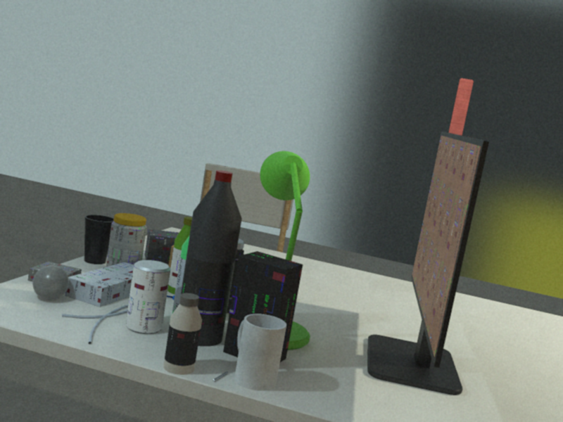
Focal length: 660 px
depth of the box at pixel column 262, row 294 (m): 1.129
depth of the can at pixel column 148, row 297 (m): 1.180
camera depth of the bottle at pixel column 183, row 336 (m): 1.044
